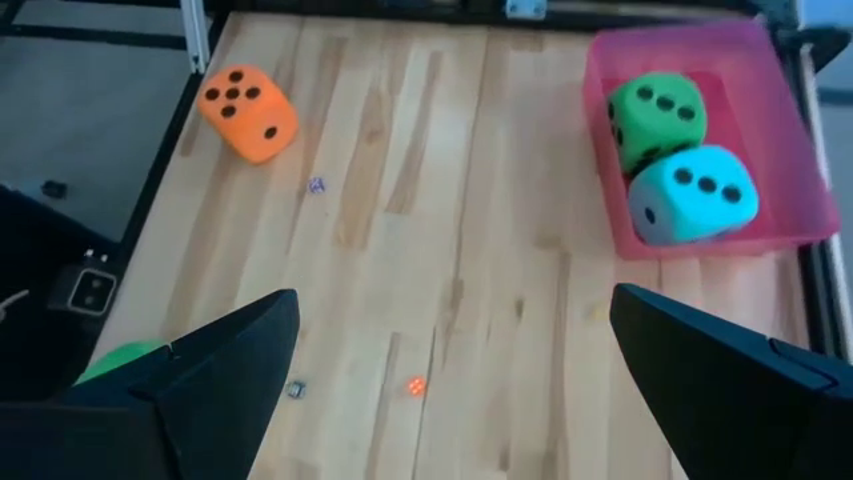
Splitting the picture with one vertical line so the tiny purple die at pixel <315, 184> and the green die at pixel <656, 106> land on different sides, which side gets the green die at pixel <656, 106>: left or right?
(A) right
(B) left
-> (A) right
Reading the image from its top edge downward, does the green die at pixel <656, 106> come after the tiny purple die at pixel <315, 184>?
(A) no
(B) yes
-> (A) no
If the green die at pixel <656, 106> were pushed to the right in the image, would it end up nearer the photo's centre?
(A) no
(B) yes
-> (A) no
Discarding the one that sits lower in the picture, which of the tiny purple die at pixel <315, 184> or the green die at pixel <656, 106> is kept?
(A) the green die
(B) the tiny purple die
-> (A) the green die
